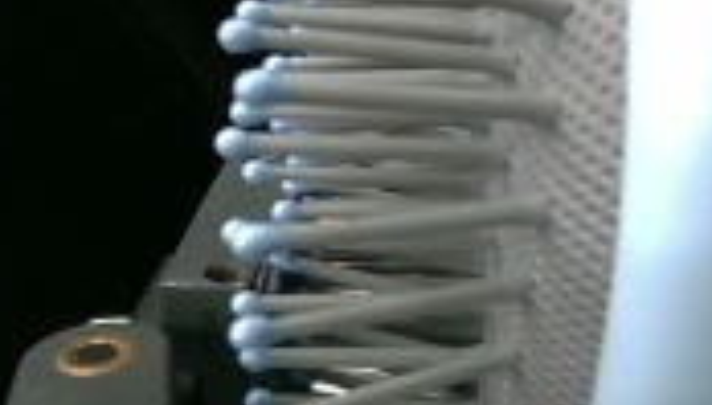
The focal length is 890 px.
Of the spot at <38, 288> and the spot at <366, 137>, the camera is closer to the spot at <366, 137>.
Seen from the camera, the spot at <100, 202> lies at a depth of 1.47 metres.
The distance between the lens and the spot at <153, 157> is 1.53 metres.
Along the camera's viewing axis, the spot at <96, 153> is 1.47 metres out.
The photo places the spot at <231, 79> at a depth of 1.52 metres.
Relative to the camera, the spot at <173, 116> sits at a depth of 1.58 metres.
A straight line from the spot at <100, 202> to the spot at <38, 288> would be 0.16 metres long.
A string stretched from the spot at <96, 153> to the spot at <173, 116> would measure 0.17 metres.
